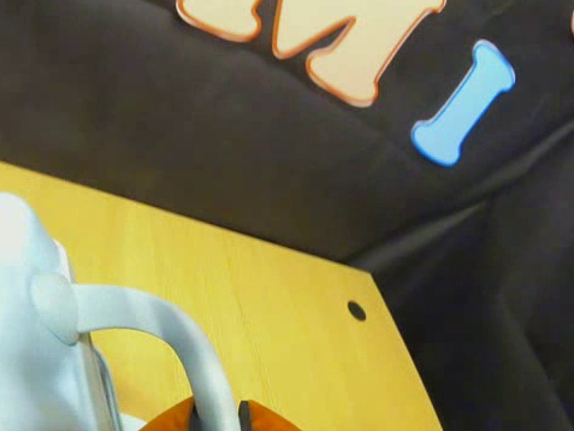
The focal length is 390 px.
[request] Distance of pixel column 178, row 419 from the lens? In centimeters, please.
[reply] 11.8 centimeters
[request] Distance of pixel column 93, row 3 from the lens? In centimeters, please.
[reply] 36.1 centimeters
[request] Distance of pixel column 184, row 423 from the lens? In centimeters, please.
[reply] 11.6 centimeters
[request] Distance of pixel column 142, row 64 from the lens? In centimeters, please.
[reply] 45.1 centimeters
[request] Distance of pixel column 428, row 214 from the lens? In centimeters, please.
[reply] 83.7 centimeters
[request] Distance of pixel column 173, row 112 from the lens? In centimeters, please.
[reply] 52.2 centimeters
